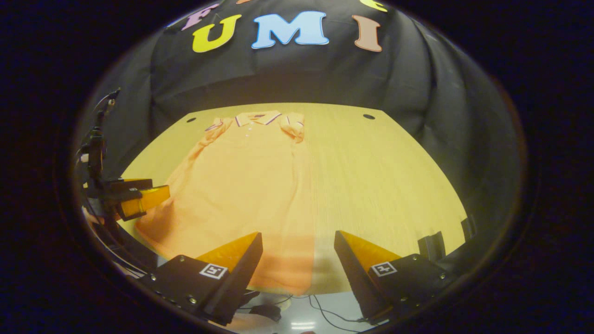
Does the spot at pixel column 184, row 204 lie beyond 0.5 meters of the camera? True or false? false
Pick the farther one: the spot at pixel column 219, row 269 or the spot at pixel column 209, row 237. the spot at pixel column 209, row 237
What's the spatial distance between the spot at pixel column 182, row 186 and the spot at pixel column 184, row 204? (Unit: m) about 0.052 meters
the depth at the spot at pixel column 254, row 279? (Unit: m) about 0.135 meters
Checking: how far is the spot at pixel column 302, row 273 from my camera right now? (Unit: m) about 0.145 meters
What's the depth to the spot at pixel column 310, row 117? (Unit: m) about 0.453 meters
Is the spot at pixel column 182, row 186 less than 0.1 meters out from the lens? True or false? false
